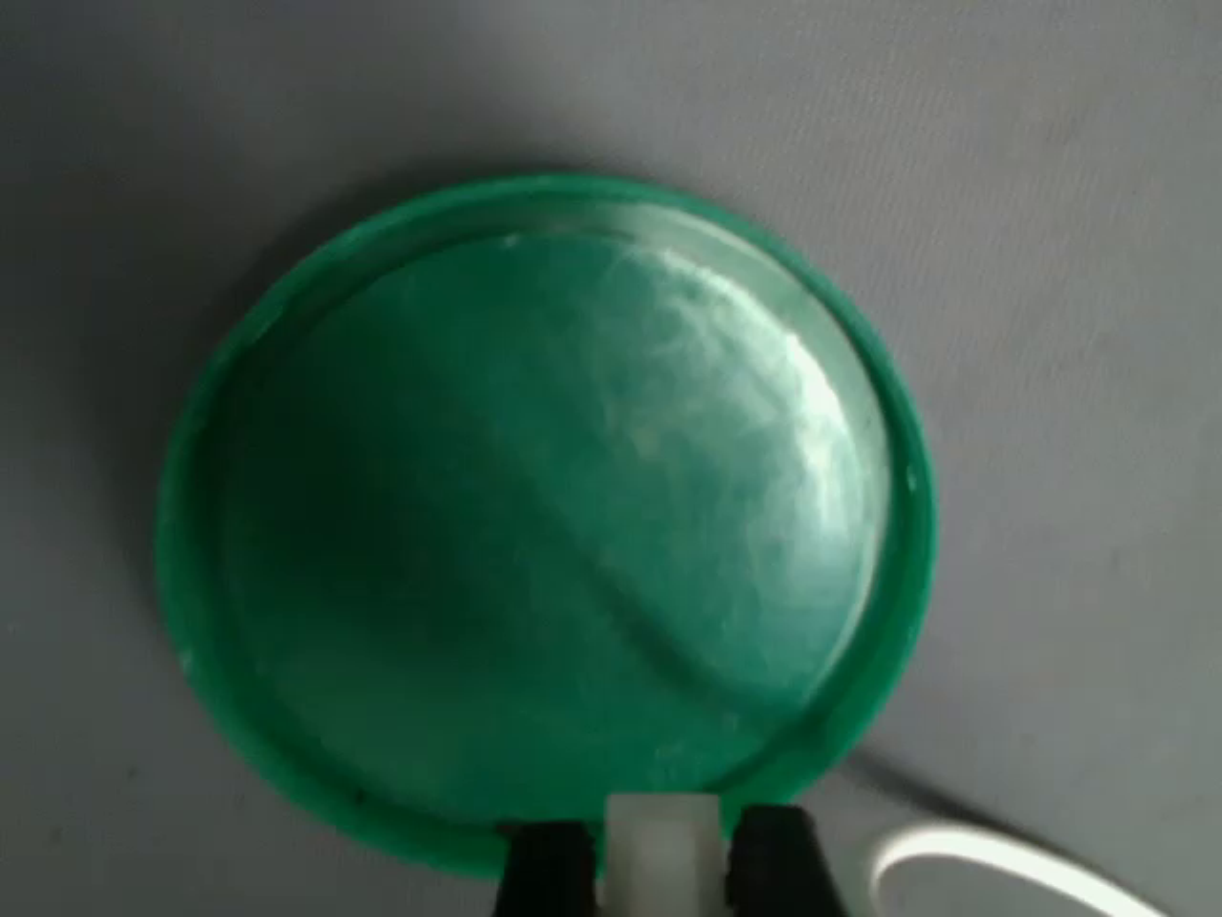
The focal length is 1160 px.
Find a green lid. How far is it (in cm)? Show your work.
Position in the image: (545, 516)
Edges: (160, 593), (919, 435)
Apparent span = √((919 - 160)² + (593 - 435)²) = 775 px
Real span ≈ 8.8 cm
Depth = focal length × real span / apparent span = 1160 × 8.8 / 775 = 13.2 cm
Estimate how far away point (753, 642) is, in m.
0.14
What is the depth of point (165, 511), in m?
0.13
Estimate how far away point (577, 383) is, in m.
0.13
